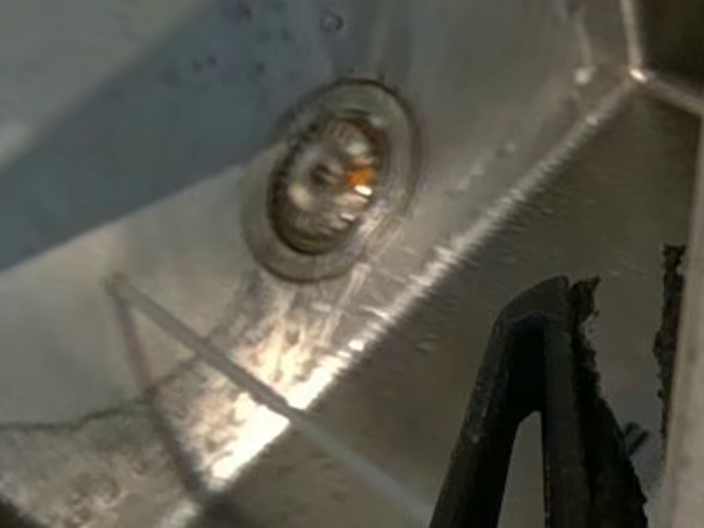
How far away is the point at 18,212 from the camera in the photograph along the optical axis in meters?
0.503

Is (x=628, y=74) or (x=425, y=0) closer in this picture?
(x=425, y=0)

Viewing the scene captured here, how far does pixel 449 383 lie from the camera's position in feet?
2.139

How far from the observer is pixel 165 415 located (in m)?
0.610

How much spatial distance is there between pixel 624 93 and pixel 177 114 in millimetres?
331

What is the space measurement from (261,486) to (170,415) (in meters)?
0.072

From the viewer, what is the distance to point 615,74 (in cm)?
72.8

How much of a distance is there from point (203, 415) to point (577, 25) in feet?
1.048

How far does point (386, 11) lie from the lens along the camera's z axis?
0.581 m

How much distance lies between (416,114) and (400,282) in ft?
0.353

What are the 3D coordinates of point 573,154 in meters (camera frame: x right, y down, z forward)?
(0.144, -0.070, 0.723)

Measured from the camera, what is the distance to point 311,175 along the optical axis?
60.4 cm

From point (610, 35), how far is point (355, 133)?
0.202m

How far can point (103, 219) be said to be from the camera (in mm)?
532

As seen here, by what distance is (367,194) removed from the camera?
0.636 metres

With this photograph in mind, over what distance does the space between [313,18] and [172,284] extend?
0.147 meters

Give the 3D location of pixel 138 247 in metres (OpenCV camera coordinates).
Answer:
(-0.098, -0.006, 0.552)

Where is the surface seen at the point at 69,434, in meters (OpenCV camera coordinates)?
(-0.137, 0.085, 0.573)

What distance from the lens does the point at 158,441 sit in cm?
61.5
